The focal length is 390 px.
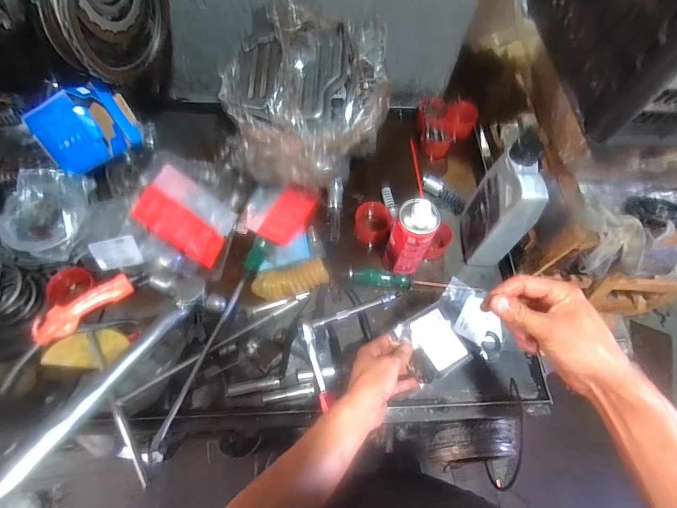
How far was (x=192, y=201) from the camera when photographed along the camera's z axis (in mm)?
685

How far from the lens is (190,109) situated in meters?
0.87

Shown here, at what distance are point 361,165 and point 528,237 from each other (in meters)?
0.39

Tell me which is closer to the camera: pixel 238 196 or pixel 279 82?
pixel 279 82

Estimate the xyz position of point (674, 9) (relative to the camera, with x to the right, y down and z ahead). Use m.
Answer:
(0.383, -0.279, 0.447)

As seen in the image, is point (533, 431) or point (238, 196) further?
point (533, 431)

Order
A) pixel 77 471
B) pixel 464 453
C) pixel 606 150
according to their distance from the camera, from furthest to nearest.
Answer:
pixel 77 471
pixel 464 453
pixel 606 150

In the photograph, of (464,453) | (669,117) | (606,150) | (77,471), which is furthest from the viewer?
(77,471)

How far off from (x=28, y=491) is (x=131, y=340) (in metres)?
1.05

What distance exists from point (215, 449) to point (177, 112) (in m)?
1.10

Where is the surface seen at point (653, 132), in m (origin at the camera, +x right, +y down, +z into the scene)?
(0.474, -0.183, 0.590)

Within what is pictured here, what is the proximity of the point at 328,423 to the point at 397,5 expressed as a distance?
720 millimetres

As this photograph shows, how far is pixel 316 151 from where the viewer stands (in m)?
0.63

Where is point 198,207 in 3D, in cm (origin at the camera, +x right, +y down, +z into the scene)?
(-24.9, -8.2, 69.4)

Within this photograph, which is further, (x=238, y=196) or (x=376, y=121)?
(x=238, y=196)

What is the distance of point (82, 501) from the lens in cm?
136.2

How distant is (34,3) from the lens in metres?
0.53

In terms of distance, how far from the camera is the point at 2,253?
0.64 meters

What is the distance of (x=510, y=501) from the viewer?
138.7cm

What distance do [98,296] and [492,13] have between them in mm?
1106

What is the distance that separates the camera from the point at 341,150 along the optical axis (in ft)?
2.11

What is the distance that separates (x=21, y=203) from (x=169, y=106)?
351 millimetres

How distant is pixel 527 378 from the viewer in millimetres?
643
